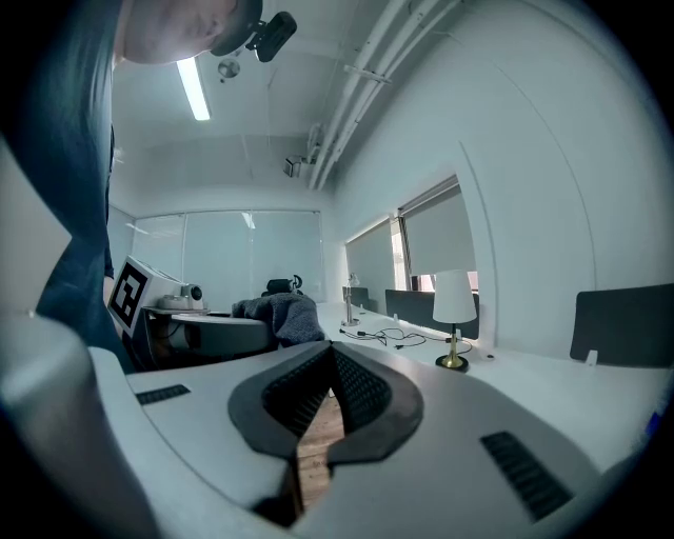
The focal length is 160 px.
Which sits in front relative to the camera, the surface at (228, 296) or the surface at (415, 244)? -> the surface at (415, 244)
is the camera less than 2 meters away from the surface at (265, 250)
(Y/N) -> N
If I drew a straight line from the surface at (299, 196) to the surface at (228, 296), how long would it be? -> 2.2 meters
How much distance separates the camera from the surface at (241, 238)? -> 2.4 meters
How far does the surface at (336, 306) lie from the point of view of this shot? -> 2.2 meters
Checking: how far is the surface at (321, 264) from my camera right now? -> 2.8 meters
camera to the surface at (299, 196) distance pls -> 2.8 meters
